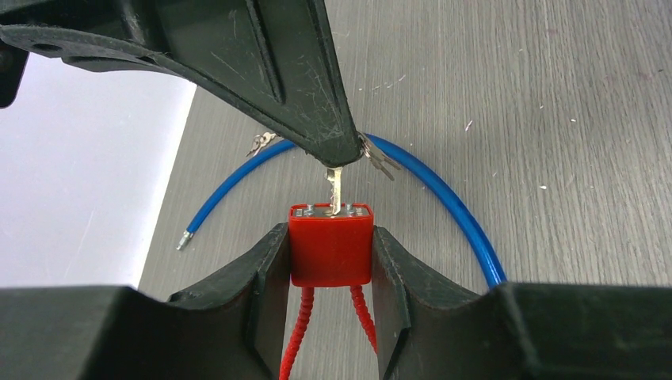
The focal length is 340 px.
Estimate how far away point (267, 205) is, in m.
0.405
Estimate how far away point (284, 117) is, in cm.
12.9
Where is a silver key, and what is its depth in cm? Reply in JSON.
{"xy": [332, 170], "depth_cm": 14.2}
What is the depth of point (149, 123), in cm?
63.2
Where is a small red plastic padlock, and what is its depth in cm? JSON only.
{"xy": [330, 239], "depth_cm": 13.3}
